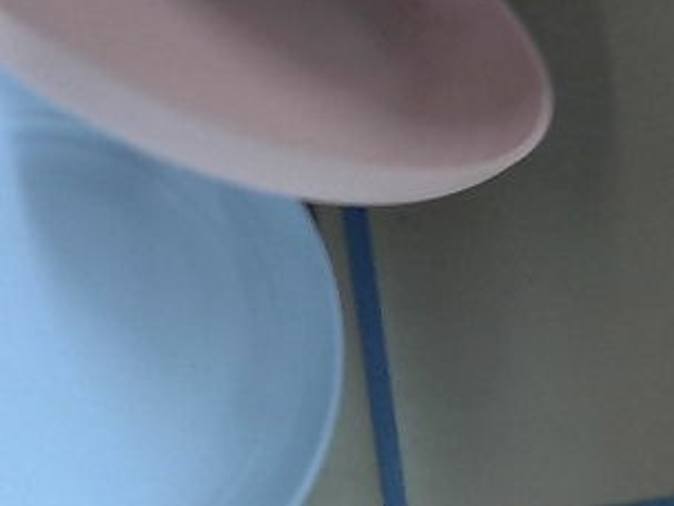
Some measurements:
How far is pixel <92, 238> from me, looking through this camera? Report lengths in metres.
0.380 m

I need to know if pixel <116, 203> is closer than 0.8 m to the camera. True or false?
true

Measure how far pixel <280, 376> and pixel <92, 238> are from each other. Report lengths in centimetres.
8.6 cm

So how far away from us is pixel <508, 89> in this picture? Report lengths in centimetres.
31.3 cm

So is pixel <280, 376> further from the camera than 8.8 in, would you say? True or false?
true

